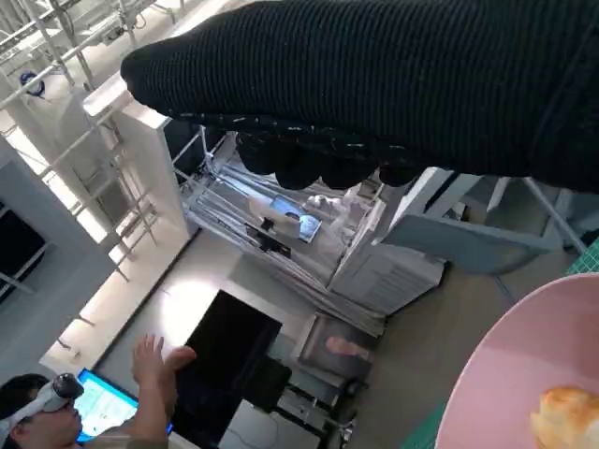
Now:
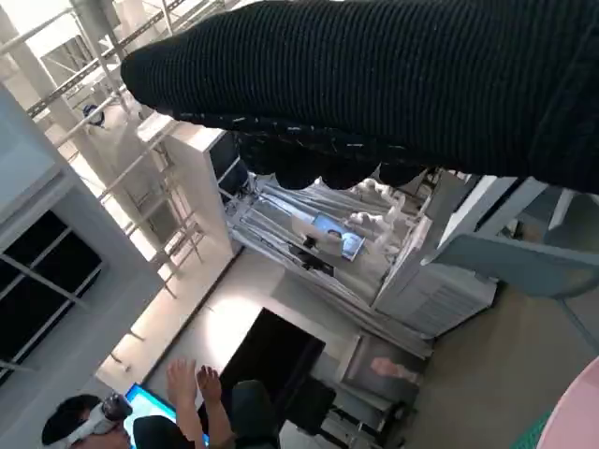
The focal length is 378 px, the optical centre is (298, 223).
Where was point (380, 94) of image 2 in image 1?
on the gripper
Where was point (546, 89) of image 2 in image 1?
on the gripper
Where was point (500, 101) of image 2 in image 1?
on the gripper
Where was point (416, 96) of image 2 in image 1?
on the gripper
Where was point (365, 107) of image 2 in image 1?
on the gripper
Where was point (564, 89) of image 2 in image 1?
on the gripper
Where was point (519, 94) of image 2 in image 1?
on the gripper
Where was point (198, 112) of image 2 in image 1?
on the gripper
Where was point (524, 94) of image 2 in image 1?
on the gripper
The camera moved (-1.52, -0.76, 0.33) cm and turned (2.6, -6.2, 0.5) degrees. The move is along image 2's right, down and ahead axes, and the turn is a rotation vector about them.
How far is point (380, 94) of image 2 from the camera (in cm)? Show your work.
Same point in image 1: it moves with the camera, so can't triangulate
Estimated depth ≈ 6.3 cm
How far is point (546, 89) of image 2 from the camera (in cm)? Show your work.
Same point in image 1: it moves with the camera, so can't triangulate
Estimated depth ≈ 5.2 cm
